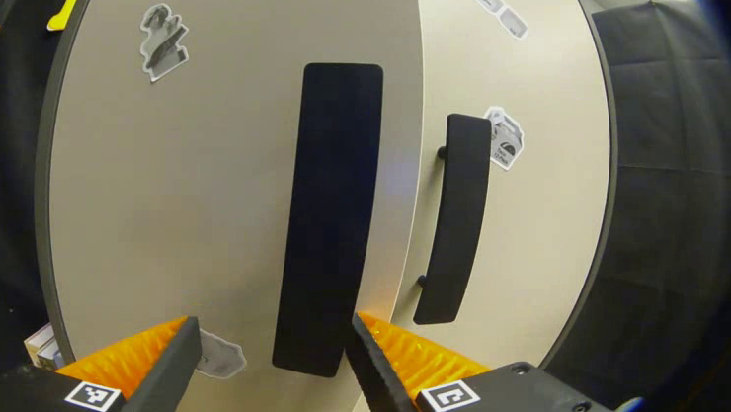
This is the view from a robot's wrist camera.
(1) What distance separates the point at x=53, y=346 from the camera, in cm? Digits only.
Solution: 23
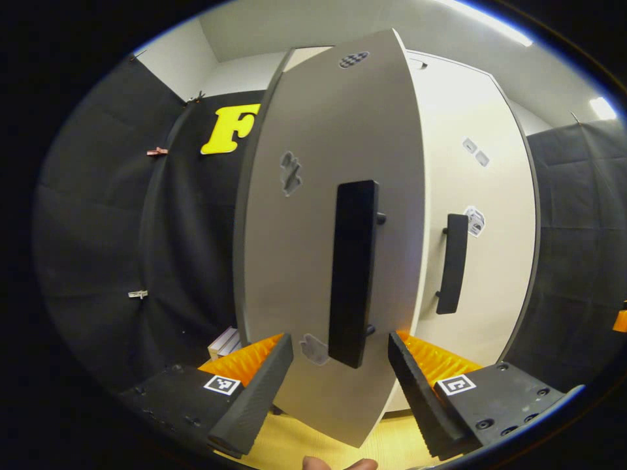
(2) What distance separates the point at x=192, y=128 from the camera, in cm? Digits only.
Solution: 78
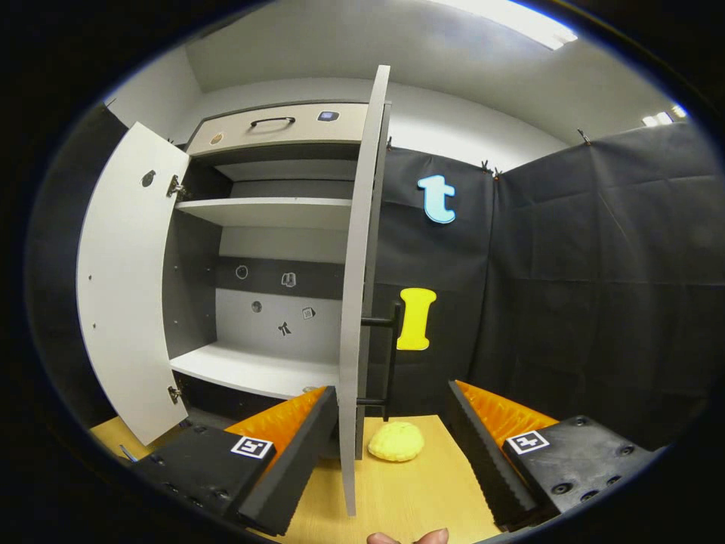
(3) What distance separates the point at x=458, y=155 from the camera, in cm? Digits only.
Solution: 126
